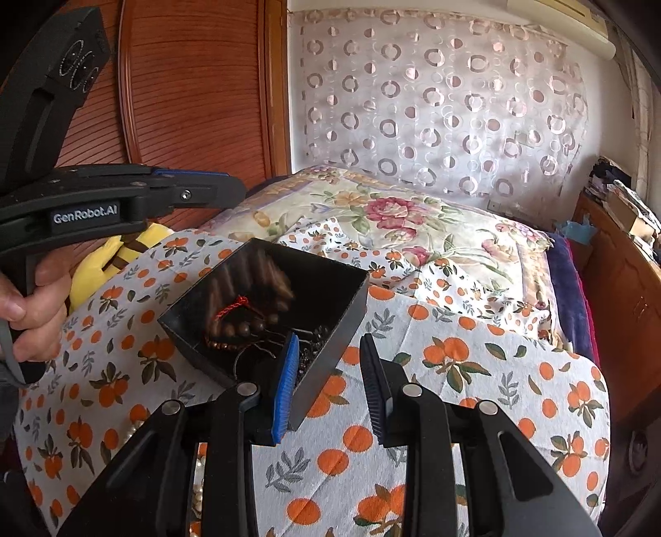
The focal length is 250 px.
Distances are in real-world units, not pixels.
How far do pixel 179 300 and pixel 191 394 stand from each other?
0.080 meters

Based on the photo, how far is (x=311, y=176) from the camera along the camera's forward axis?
1.245 m

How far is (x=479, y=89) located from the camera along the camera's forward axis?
114.3 centimetres

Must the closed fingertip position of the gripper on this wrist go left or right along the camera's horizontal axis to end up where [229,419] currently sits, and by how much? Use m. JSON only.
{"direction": "left", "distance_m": 0.029}

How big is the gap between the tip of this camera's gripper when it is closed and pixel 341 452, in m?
0.085

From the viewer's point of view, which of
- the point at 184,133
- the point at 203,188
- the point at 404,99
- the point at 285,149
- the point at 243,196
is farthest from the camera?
the point at 285,149

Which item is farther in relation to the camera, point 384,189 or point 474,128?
point 474,128

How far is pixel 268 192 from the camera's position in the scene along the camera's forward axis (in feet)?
3.421

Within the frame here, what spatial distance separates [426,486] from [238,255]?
0.233 m

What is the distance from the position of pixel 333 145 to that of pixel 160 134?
1.566 metres

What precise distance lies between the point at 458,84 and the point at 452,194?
87.3 centimetres

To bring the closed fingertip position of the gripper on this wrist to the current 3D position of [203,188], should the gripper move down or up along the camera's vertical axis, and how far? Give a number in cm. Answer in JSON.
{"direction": "up", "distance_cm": 8.3}

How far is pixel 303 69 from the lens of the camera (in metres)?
1.582

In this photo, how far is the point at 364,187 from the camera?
1.206 meters

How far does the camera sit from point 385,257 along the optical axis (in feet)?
2.380

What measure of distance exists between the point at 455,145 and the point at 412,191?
0.771 meters

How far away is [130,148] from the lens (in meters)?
0.552

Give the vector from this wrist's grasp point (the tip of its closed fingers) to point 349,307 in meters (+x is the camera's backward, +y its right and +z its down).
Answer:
(-0.048, 0.013, -0.016)

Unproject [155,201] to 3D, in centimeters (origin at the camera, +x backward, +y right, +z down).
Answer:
(-8.0, -6.8, -3.0)

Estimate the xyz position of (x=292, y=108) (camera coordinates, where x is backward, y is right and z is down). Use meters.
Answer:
(-1.855, -0.322, -1.495)

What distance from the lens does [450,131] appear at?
1452 millimetres

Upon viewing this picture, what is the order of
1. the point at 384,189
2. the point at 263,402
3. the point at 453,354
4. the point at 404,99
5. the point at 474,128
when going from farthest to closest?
the point at 404,99 → the point at 474,128 → the point at 384,189 → the point at 453,354 → the point at 263,402

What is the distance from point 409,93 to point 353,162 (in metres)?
0.763

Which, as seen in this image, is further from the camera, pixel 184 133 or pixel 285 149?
pixel 285 149

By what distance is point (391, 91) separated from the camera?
4.782 feet

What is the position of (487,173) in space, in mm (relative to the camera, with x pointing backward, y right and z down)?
(-1492, 1163, -774)

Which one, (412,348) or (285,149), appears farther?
(285,149)
